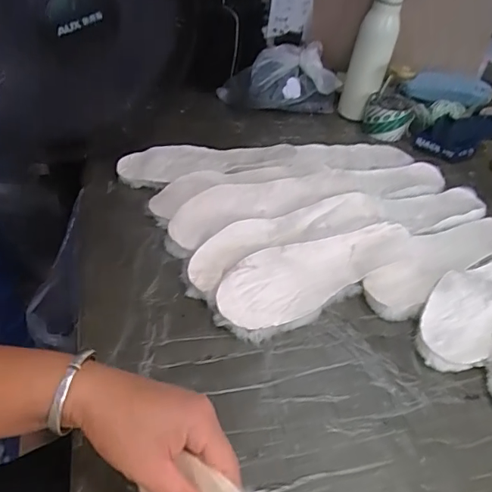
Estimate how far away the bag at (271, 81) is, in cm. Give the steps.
Edges: (217, 88), (338, 88)
Actual size ≈ 23.4 cm
Size in the image = 338 - 217 = 121 px
Focal length ≈ 470 px
Depth = focal length · actual size / size in the image = 470 · 23.4 / 121 = 90.9 cm
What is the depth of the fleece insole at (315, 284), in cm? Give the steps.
Edges: (216, 307), (410, 235)
Actual size ≈ 24.4 cm
Size in the image = √((410 - 216)² + (307 - 235)²) = 207 px
Depth = focal length · actual size / size in the image = 470 · 24.4 / 207 = 55.4 cm
